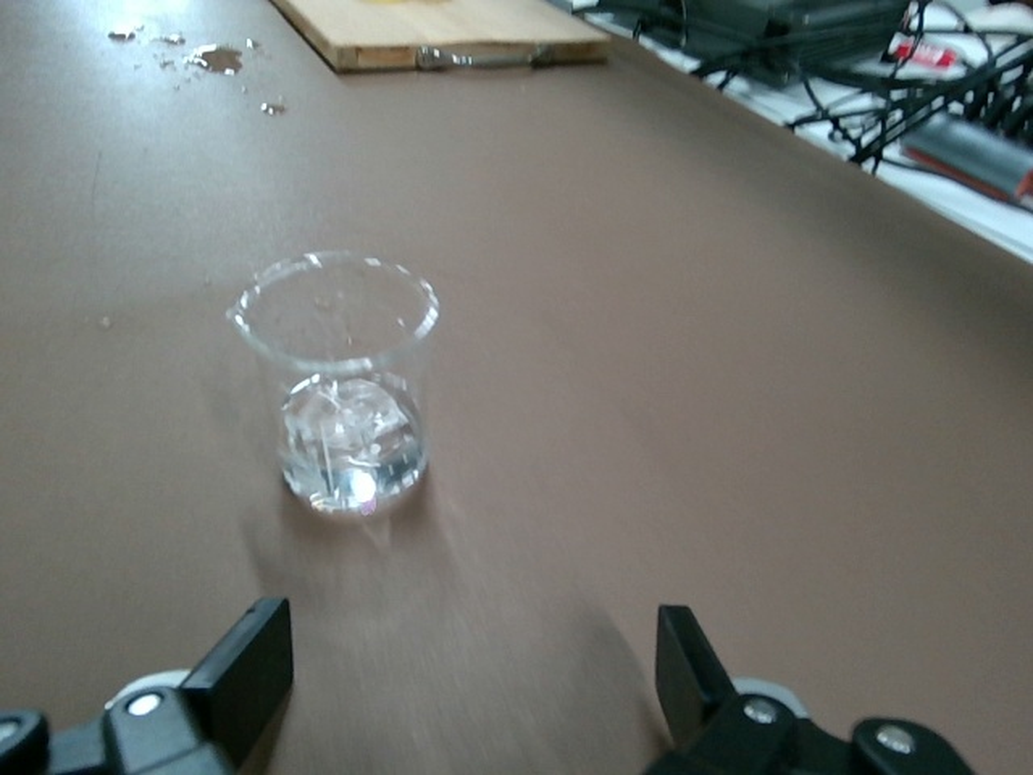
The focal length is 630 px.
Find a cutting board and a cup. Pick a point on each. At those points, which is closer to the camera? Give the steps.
Cutting board: pixel (357, 33), depth ≈ 45.7 cm
Cup: pixel (339, 323), depth ≈ 24.1 cm
Compare the depths: 24.1 < 45.7
Closer to the camera: cup
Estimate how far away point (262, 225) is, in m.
0.286
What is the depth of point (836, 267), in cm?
31.9
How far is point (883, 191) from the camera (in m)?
0.400
